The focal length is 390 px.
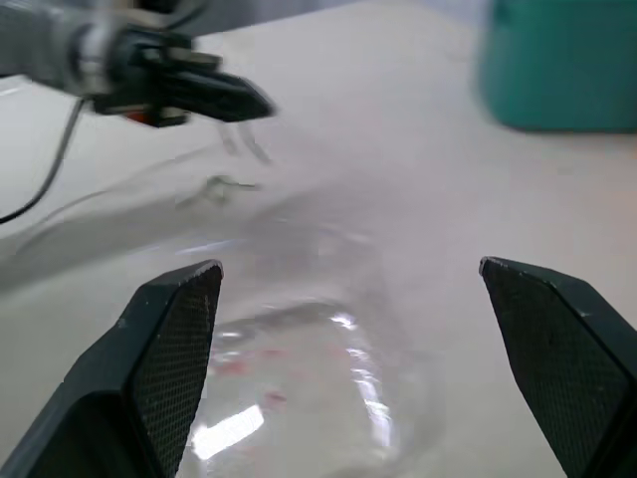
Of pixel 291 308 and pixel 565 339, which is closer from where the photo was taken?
pixel 565 339

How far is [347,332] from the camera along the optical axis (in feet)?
0.920

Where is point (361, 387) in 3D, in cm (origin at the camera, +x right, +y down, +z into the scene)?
(2.7, 9.5, 25.3)

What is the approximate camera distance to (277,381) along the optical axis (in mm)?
260

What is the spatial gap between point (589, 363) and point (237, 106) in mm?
248

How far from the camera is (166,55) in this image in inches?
10.32

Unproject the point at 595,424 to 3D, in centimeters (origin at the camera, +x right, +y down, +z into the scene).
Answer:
(4.4, 2.9, 6.2)

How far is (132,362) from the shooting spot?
58mm

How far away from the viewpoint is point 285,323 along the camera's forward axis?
29.2cm

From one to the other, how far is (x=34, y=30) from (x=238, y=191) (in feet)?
0.645

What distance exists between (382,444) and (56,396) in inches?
8.32

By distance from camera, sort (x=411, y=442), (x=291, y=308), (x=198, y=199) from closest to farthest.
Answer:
(x=411, y=442) < (x=291, y=308) < (x=198, y=199)

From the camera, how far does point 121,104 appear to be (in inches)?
10.75

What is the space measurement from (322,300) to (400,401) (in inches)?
3.67

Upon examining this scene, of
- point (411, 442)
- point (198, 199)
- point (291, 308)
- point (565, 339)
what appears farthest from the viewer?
point (198, 199)

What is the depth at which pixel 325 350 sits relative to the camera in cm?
27.5

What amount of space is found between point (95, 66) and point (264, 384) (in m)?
0.241

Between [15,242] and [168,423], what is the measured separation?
379 millimetres

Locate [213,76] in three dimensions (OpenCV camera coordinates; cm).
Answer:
(-7.2, -11.2, 26.3)

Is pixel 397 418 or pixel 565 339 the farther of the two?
pixel 397 418

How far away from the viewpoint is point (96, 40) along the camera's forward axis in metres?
0.255

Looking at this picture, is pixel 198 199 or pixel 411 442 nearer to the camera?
pixel 411 442

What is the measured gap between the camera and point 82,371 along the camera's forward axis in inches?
2.27
